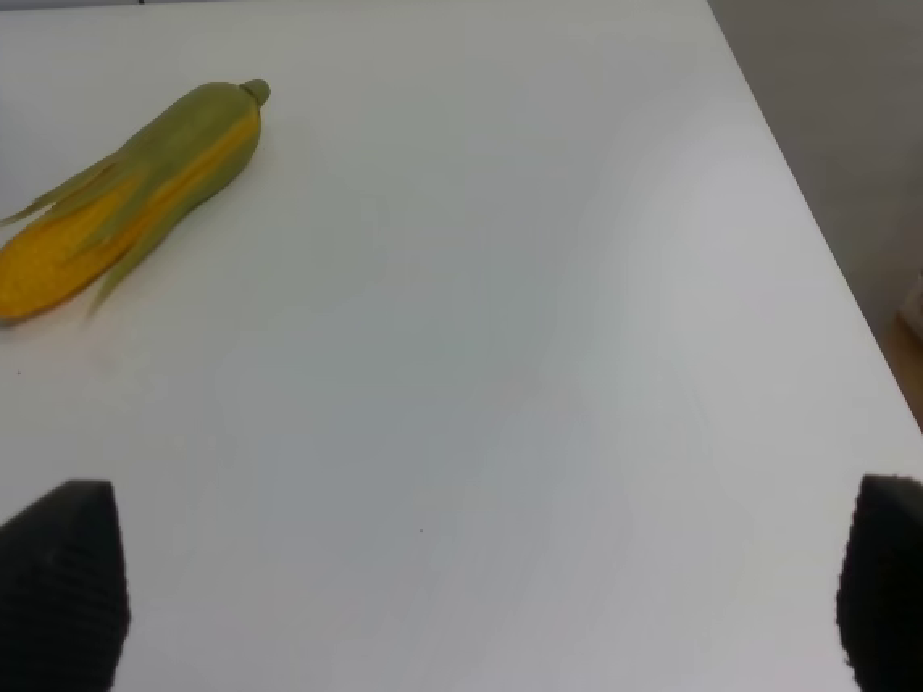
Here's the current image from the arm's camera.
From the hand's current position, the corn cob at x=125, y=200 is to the left.
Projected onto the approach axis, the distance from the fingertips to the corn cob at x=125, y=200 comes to 0.370 metres.
